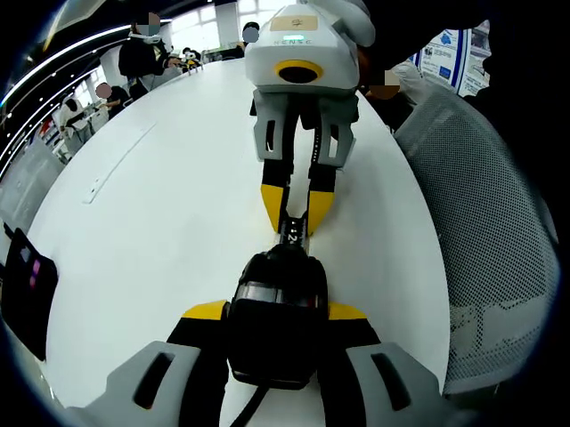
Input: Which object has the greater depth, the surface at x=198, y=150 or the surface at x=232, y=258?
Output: the surface at x=198, y=150
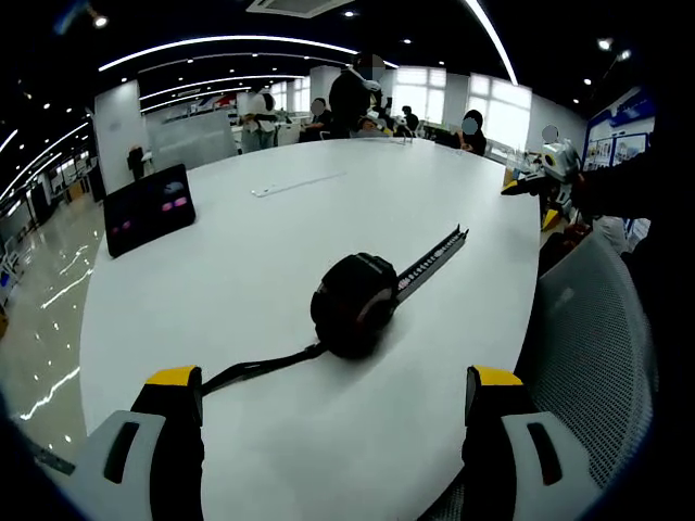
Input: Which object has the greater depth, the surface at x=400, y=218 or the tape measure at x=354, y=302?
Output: the surface at x=400, y=218
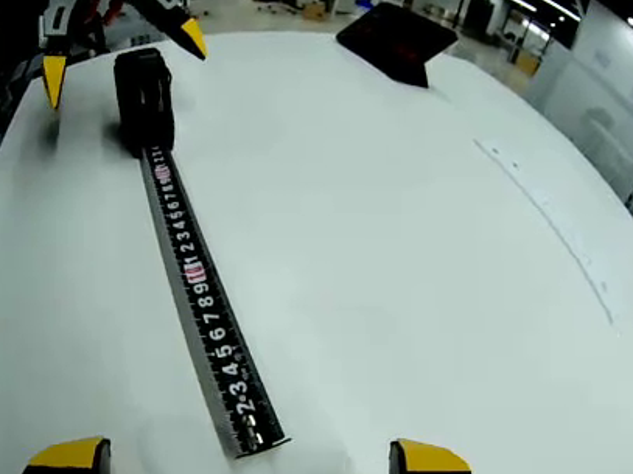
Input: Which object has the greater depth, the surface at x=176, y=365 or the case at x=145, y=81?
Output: the case at x=145, y=81
